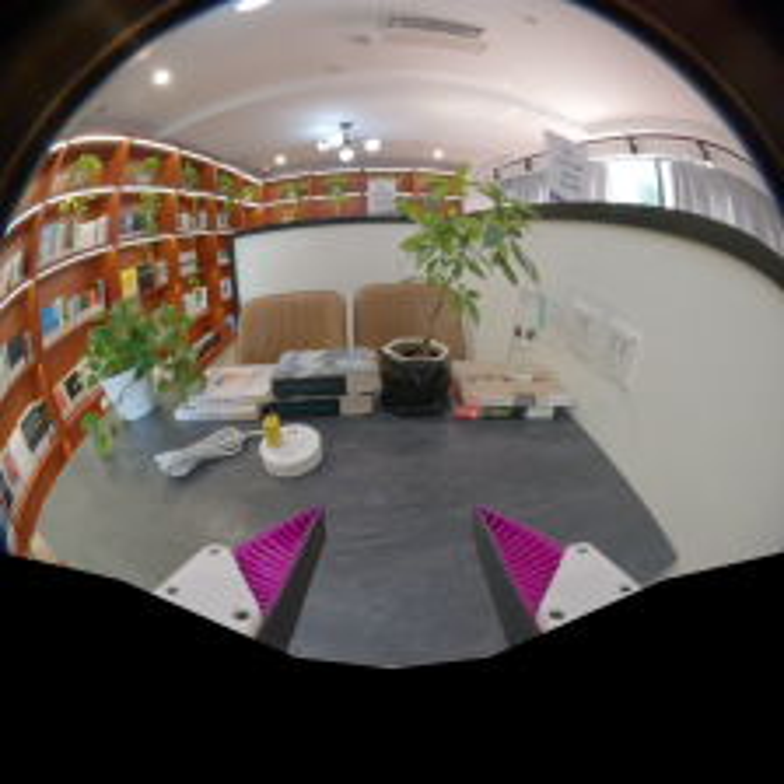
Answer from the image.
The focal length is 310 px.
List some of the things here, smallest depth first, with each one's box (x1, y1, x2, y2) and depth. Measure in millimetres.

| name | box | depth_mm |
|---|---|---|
| white wall socket | [598, 322, 640, 388] | 408 |
| yellow plug | [262, 413, 284, 448] | 429 |
| white round power strip | [259, 424, 322, 476] | 438 |
| white wall socket | [567, 301, 602, 360] | 501 |
| black plant pot | [382, 336, 452, 416] | 547 |
| book | [175, 402, 259, 420] | 548 |
| book | [270, 346, 382, 399] | 556 |
| book | [262, 392, 378, 420] | 578 |
| book | [452, 360, 574, 406] | 596 |
| book | [189, 364, 276, 406] | 603 |
| brown chair | [238, 290, 346, 364] | 1026 |
| brown chair | [354, 284, 466, 360] | 1096 |
| green potted plant | [182, 161, 200, 189] | 1787 |
| ceiling lamp | [315, 122, 382, 161] | 2016 |
| green potted plant | [326, 175, 346, 214] | 3886 |

